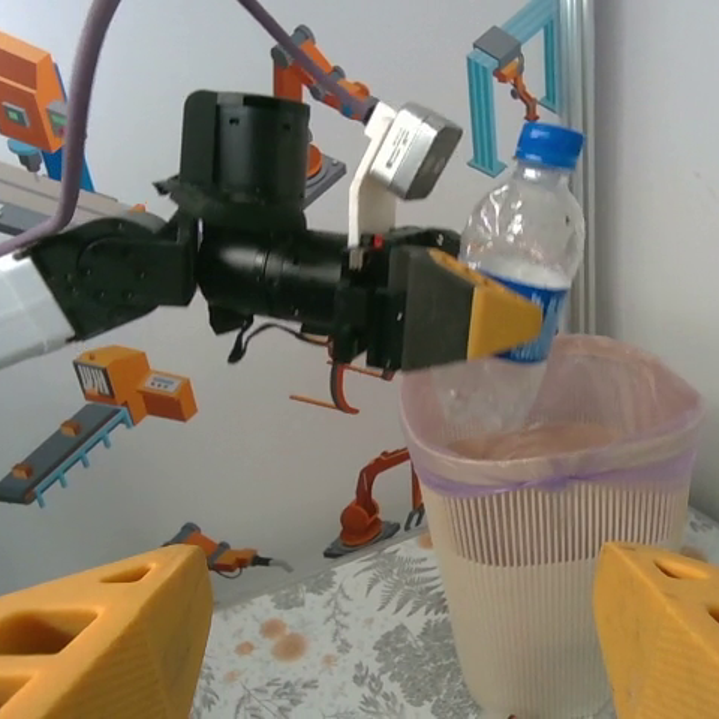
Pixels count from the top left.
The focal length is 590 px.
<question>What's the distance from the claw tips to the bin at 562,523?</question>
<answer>About 392 millimetres.</answer>
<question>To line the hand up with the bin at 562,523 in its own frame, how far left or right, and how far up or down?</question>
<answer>125 millimetres to the right / 242 millimetres down.</answer>
